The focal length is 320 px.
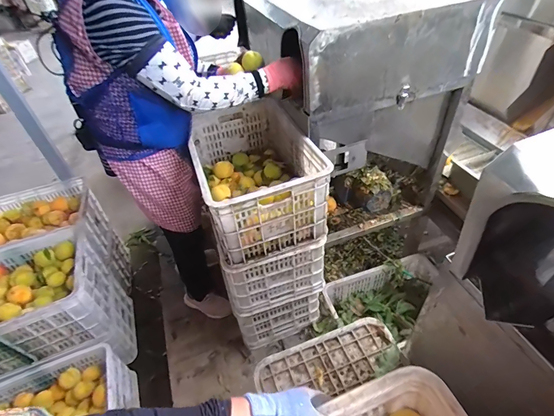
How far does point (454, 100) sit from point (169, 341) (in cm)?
145.7

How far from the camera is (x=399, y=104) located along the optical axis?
1025 millimetres

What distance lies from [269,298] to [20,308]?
0.815 m

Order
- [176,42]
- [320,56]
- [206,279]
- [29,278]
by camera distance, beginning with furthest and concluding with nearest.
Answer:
[206,279] → [29,278] → [176,42] → [320,56]

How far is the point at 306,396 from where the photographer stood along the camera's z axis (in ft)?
1.322

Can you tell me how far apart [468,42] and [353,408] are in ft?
3.431

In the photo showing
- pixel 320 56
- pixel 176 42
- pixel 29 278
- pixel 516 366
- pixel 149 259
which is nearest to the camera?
pixel 516 366

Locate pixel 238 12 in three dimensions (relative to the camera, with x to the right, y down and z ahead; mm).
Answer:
(-174, -885, 1438)

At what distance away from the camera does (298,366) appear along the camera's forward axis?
0.763 meters

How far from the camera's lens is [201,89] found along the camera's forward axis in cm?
83.8

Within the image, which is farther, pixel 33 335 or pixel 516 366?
pixel 33 335

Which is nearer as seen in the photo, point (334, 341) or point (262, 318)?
point (334, 341)

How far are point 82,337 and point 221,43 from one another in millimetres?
1325

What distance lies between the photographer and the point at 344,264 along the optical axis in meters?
1.837

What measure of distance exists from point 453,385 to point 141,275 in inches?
64.86

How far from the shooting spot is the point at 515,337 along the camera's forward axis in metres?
0.445

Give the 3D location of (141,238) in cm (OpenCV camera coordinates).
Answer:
(-87.0, 19.5, 203.7)

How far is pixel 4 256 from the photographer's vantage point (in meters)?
1.122

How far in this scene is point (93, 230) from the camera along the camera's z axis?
1.370 metres

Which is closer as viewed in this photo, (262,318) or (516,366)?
(516,366)

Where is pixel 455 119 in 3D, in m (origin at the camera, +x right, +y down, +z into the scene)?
(0.658, -0.325, 1.170)

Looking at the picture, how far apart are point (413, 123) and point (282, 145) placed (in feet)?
1.665

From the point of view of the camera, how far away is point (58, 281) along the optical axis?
3.626ft
